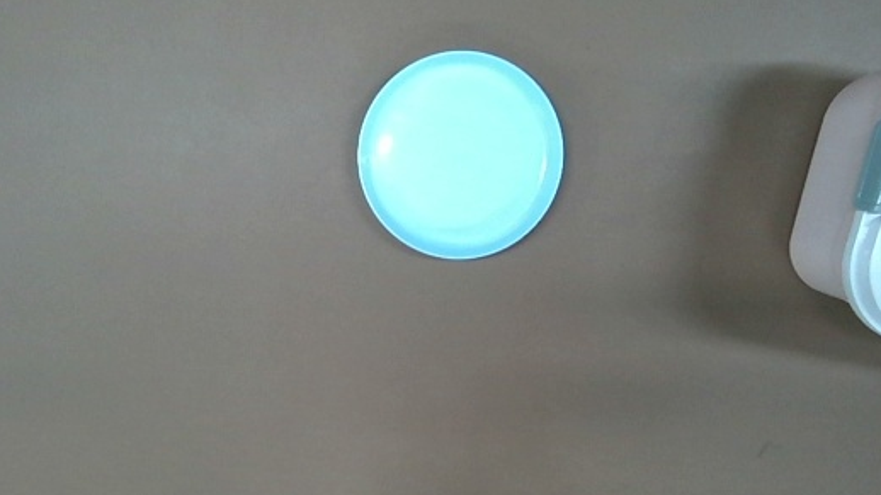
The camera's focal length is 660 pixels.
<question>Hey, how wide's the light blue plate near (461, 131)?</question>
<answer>18.4 cm.</answer>
